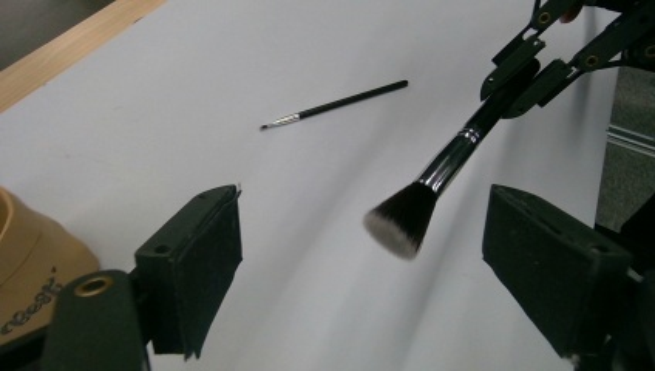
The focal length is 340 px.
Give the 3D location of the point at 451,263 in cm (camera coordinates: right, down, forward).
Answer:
(8.7, 5.5, 23.5)

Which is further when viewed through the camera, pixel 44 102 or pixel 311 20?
pixel 311 20

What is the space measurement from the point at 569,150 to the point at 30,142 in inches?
18.56

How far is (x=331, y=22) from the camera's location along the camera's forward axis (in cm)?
38.9

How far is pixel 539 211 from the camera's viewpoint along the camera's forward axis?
0.265 ft

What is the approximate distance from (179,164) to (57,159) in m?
0.108

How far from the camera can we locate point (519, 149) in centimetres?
28.7

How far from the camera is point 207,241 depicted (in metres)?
0.076

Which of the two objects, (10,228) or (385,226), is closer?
(385,226)

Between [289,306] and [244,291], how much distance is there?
3.2 cm

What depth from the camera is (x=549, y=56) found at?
1.136 feet

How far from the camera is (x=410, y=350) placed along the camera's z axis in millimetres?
206

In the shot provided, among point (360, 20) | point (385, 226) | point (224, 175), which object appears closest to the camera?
point (385, 226)

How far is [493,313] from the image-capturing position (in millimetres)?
217

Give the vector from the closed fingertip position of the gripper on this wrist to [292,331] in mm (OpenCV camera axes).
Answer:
(-32, 85, 98)

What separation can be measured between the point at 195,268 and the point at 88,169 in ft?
0.898

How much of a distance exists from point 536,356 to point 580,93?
254 millimetres

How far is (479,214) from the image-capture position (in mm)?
255

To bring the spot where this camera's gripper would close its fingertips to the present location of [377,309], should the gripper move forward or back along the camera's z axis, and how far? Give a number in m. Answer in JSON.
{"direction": "forward", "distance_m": 0.105}

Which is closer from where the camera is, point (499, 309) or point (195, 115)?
point (499, 309)

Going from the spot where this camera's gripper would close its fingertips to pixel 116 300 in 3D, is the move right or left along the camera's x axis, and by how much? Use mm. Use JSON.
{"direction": "left", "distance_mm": 47}

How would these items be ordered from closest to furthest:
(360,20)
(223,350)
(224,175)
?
(223,350) < (224,175) < (360,20)

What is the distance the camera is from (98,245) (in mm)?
244

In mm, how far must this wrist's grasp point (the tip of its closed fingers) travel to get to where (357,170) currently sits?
165

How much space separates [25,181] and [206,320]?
0.979ft

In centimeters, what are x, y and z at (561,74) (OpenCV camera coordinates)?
(12.0, -5.7, 17.1)

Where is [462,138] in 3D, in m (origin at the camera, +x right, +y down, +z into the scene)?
(0.065, -0.023, 0.162)
